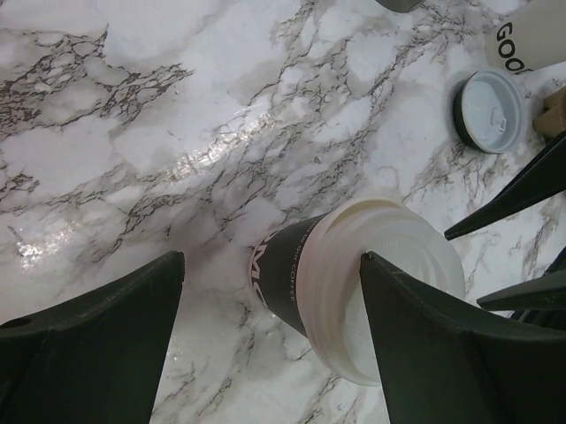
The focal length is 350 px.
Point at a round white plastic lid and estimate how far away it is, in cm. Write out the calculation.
Position in the image: (493, 112)
Opposite edges: (482, 71), (504, 150)
Apparent size = √((504 − 482)² + (150 − 71)²) = 82 px
Real size ≈ 9.0 cm
Distance = focal length × real size / apparent size = 350 × 9.0 / 82 = 38.4 cm
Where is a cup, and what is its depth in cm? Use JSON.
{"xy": [525, 43], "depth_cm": 36.6}
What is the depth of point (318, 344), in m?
0.155
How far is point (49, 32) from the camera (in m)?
0.209
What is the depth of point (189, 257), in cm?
24.1
